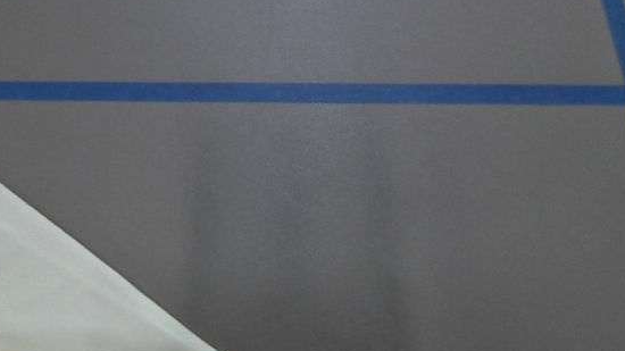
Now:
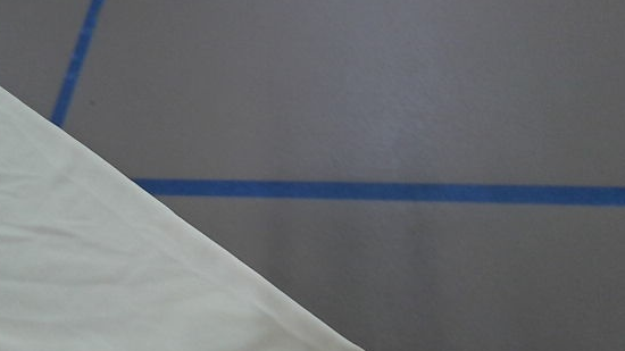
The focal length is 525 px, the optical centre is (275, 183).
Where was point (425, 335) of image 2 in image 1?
[152, 216]
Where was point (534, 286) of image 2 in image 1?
[286, 158]
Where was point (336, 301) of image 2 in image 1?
[53, 181]
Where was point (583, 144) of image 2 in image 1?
[363, 7]
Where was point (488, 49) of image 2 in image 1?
out of view
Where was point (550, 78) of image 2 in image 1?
out of view
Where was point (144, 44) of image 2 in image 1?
out of view
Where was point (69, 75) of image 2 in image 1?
out of view
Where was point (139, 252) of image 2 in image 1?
out of view
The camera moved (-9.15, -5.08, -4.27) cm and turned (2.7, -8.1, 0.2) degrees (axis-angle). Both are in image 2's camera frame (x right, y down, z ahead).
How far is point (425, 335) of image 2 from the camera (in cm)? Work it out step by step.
Same point in image 1: (152, 216)
Lens distortion: small
Corrected for the turn = (152, 216) rotated by (-2.7, 8.1, -0.2) degrees = (228, 240)
Parallax in x = 228 - 425 = -197 px
Pixels from centre = 228 - 275 = -47 px
Depth = (focal length × move right - pixels from centre × move ahead) / parallax = (525 × (-9.15) - (-47) × (-4.27)) / (-197) = (-4803.75 - 200.69) / (-197) = -5004.44 / (-197) = 25.4 cm
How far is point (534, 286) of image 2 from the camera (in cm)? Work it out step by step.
Same point in image 1: (286, 158)
Lens distortion: small
Corrected for the turn = (286, 158) rotated by (-2.7, 8.1, -0.2) degrees = (361, 182)
Parallax in x = 361 - 534 = -173 px
Pixels from centre = 361 - 275 = 86 px
Depth = (focal length × move right - pixels from centre × move ahead) / parallax = (525 × (-9.15) - 86 × (-4.27)) / (-173) = (-4803.75 - (-367.22)) / (-173) = -4436.53 / (-173) = 25.6 cm
